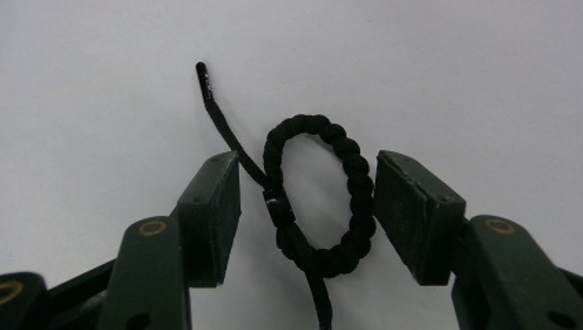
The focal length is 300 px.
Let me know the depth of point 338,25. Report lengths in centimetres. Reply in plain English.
Point 338,25 sits about 12.1 cm away.
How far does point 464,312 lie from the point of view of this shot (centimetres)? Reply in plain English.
Around 6.2 cm.
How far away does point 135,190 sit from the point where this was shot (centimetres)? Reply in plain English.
Around 12.5 cm.
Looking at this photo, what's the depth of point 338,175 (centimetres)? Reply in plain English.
Around 12.0 cm.
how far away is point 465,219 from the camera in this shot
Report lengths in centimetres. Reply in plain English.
6.8 cm or so.
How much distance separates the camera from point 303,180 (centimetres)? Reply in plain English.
Somewhere near 12.1 cm.
